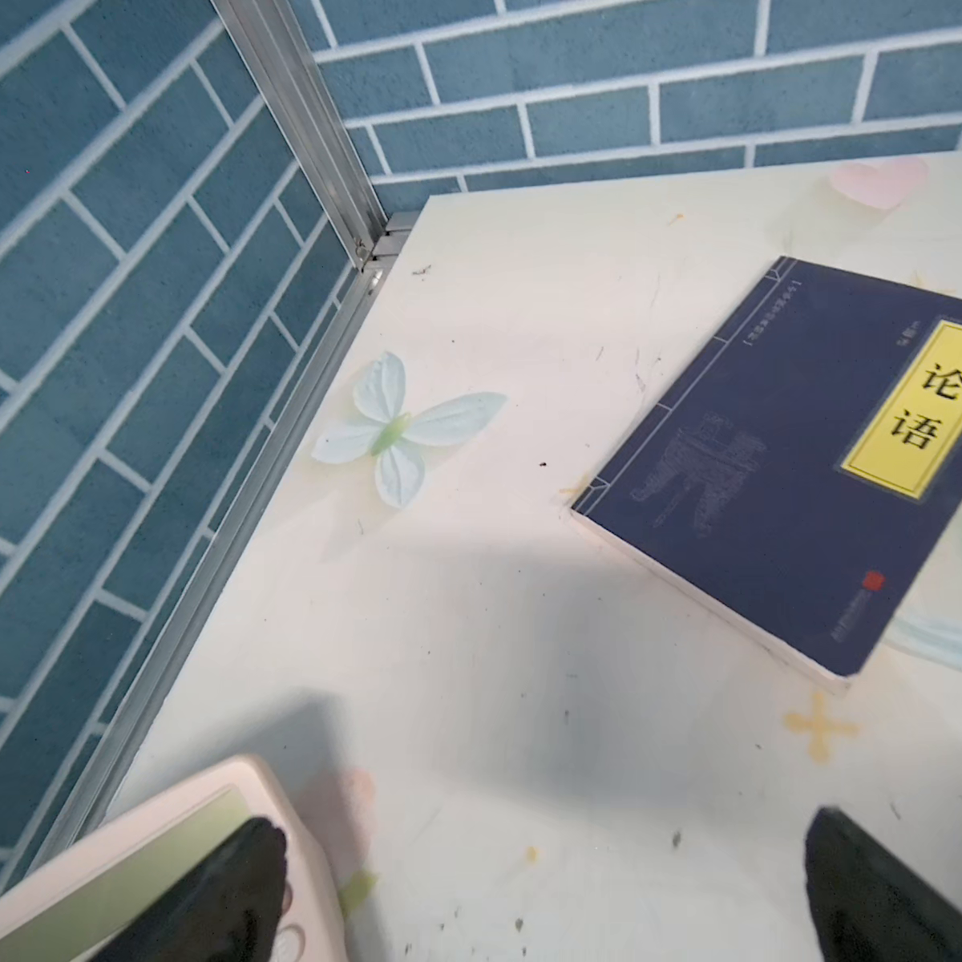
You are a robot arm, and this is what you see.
The straight-line distance between the gripper tips and the dark blue book at (786, 486) is 17.7 centimetres.
